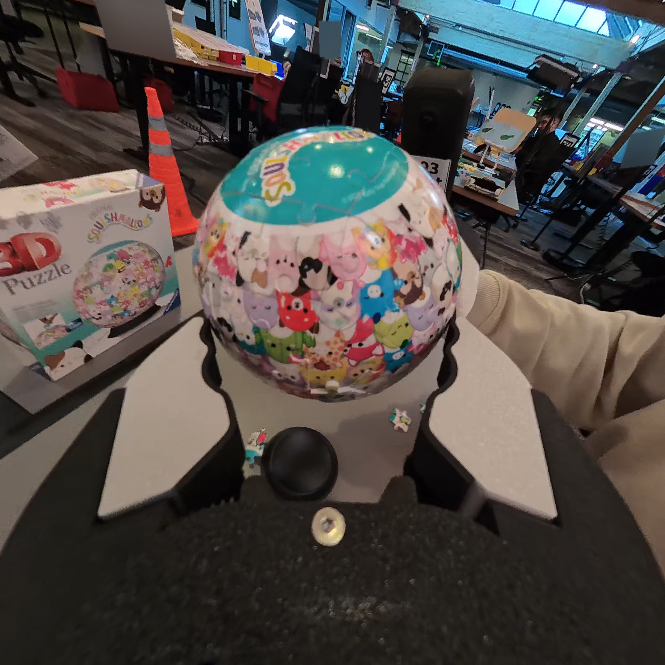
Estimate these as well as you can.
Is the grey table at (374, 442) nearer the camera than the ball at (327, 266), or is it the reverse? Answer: The ball
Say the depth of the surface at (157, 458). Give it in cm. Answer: 6.4 centimeters
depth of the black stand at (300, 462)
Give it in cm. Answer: 32.6 centimeters
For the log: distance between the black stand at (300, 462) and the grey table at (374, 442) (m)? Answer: 0.107 meters
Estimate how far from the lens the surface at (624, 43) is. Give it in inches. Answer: 188.8 inches
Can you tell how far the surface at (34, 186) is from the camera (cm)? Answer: 26.6 centimeters
